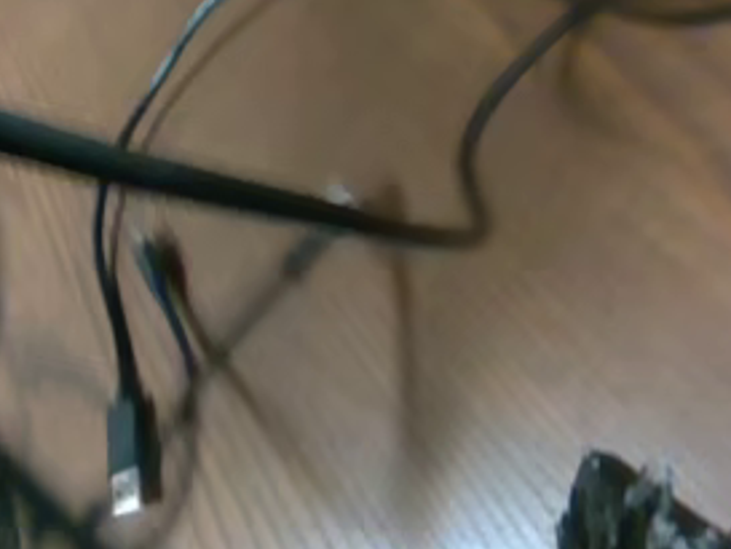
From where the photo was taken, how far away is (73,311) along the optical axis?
352mm

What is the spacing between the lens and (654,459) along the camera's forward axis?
22.5cm

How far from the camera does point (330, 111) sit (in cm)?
30.6

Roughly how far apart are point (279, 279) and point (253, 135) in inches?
2.35

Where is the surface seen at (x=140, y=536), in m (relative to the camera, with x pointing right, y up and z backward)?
(-0.080, -0.093, -0.304)

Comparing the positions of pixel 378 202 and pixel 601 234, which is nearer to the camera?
pixel 601 234

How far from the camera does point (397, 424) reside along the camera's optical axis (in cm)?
26.4

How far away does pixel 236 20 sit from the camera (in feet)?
1.12

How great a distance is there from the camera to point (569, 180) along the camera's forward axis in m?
0.25

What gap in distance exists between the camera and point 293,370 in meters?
0.29

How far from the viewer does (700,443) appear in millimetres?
222

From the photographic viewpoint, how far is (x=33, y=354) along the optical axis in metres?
0.36

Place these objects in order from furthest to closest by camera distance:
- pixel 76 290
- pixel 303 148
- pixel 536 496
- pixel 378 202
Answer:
pixel 76 290
pixel 303 148
pixel 378 202
pixel 536 496

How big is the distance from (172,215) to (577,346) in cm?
16.7

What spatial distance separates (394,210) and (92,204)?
150mm

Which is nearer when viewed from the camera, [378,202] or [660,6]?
[660,6]

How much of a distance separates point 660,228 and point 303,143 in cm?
12.7

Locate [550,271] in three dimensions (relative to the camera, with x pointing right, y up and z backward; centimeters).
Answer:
(5.1, 0.1, -25.1)

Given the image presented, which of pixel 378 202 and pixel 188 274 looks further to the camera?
pixel 188 274

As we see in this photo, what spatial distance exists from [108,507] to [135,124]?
0.16m

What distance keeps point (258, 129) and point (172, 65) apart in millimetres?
64

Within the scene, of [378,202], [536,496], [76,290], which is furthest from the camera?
[76,290]

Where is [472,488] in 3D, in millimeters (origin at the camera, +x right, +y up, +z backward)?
(29, -59, -247)
